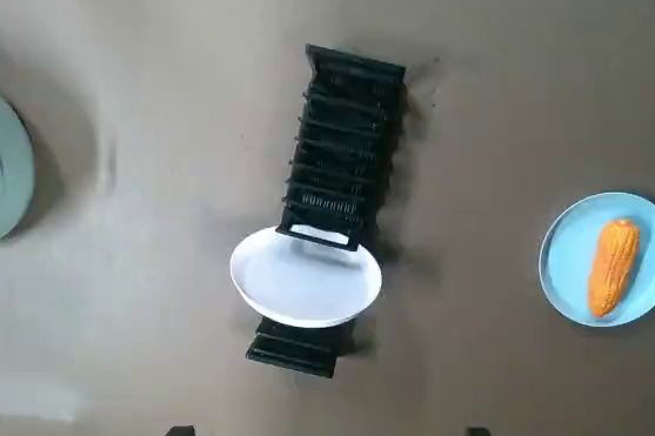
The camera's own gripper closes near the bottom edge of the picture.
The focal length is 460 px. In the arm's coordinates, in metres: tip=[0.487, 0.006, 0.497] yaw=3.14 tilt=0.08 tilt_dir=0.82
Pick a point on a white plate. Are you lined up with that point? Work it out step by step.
White plate: at (306, 284)
Going straight down, the gripper lands at: (372, 250)
Offset right in the picture ≈ -0.080 m
Offset up in the picture ≈ -0.031 m
Picture right, in the arm's axes = (cos(yaw), sin(yaw)) = (cos(3.14), sin(3.14)) = (-1.000, 0.002)
Picture up, in the arm's axes = (-sin(yaw), cos(yaw)) = (-0.002, -1.000)
Move = offset right × picture right + offset up × picture up = -0.080 × (-1.000, 0.002) + (-0.031) × (-0.002, -1.000) = (0.080, 0.031) m
New position = tip + move = (0.487, 0.006) + (0.080, 0.031) = (0.567, 0.037) m
Length of the move = √(0.080² + 0.031²) = 0.086 m
Lined up (within 0.02 m)? 0.086 ≥ 0.02, so no
